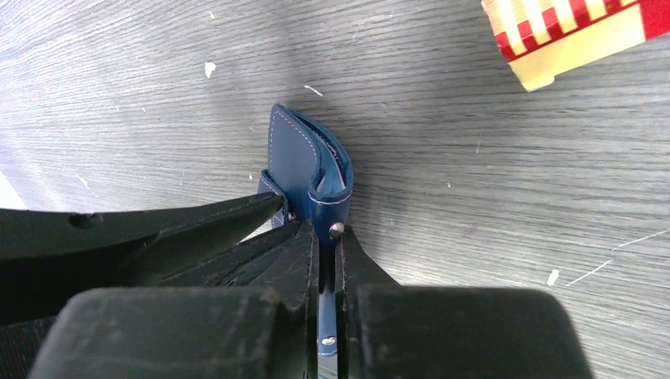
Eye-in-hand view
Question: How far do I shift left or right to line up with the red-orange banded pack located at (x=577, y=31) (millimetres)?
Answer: right 57

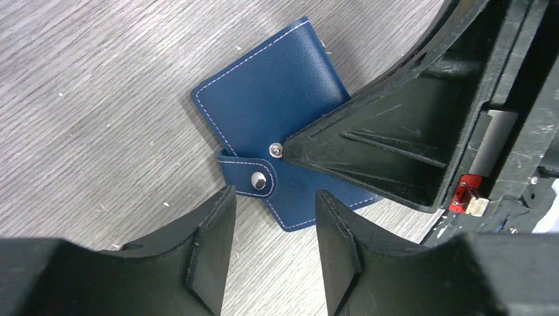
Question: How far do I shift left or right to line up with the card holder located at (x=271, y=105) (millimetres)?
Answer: left 1

